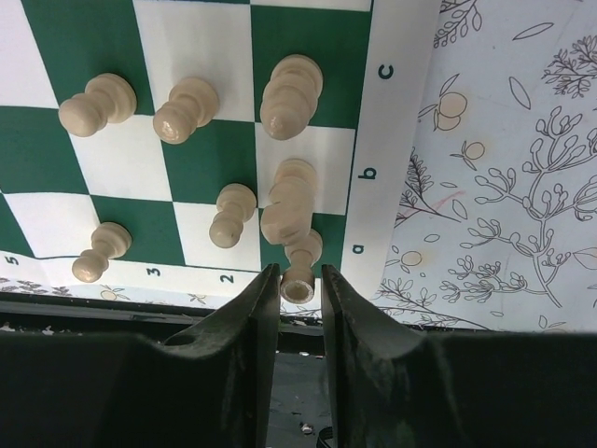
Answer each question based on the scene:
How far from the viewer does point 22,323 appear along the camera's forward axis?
223mm

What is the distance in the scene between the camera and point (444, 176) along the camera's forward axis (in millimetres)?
141

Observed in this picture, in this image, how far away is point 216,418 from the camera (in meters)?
0.060

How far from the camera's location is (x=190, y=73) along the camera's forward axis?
12.4cm

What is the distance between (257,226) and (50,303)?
146 millimetres

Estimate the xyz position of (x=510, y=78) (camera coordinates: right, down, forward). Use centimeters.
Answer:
(6.8, -4.9, 11.9)

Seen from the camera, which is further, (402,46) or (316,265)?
(316,265)

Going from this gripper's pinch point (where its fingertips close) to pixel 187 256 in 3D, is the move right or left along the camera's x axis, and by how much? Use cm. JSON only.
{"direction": "left", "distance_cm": 5.3}

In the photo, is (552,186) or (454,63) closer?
(454,63)

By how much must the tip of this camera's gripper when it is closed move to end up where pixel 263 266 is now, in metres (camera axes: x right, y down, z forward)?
(-0.017, -0.001, 0.025)

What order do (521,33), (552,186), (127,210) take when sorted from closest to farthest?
(521,33) < (552,186) < (127,210)

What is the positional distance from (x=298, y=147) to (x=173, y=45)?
0.177 ft

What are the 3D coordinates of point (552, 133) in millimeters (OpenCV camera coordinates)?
(89, -34, 128)

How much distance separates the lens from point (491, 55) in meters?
0.115

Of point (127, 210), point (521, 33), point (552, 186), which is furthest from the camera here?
point (127, 210)

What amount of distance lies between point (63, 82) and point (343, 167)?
0.106 m

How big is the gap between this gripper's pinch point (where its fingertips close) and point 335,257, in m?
0.025

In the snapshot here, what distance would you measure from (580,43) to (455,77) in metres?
0.037

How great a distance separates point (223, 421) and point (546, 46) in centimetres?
13.6

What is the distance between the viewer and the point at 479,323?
0.188 meters

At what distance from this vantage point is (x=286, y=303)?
18.8 cm

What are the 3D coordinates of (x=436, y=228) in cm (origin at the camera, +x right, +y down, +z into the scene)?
(5.7, 0.0, 15.6)

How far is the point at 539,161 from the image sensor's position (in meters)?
0.134

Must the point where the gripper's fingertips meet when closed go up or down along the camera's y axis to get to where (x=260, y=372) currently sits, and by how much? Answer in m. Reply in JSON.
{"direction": "down", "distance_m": 0.021}

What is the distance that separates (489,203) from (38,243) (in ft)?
0.671

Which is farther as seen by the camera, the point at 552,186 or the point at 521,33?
the point at 552,186

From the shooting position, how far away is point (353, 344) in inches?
2.88
